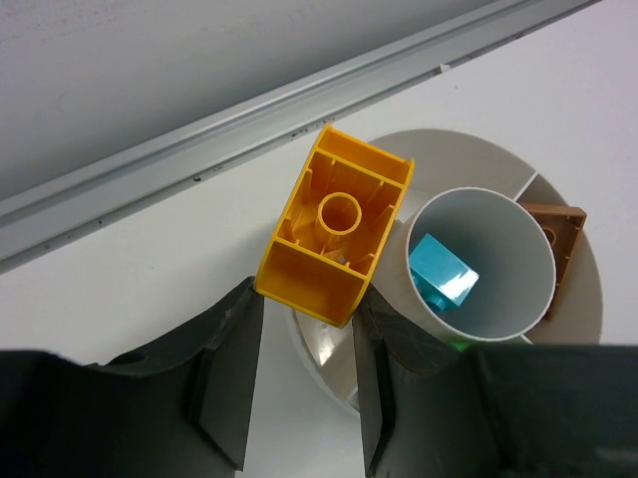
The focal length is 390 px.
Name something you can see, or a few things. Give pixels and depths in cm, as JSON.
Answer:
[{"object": "yellow-orange brick", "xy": [334, 234], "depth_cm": 12.5}]

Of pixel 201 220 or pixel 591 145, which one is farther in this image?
pixel 591 145

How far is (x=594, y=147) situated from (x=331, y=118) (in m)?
0.221

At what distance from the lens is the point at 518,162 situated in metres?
0.193

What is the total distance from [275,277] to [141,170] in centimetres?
20.3

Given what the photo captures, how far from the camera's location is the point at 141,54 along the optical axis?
0.809ft

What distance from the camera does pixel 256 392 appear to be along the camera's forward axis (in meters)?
0.236

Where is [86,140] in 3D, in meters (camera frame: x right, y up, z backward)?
(-0.172, 0.076, -0.282)

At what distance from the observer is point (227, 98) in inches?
12.67

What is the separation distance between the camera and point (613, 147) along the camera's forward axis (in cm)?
32.4

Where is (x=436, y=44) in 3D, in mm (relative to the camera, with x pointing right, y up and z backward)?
(105, 184, -356)

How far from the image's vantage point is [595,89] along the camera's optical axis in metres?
0.341

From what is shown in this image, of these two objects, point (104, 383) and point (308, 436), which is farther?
point (308, 436)

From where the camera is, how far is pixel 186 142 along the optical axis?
296mm

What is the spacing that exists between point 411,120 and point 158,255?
0.211 metres

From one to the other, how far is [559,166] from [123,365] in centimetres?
34.3

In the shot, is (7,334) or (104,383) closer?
(104,383)

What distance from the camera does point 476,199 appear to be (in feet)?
0.533
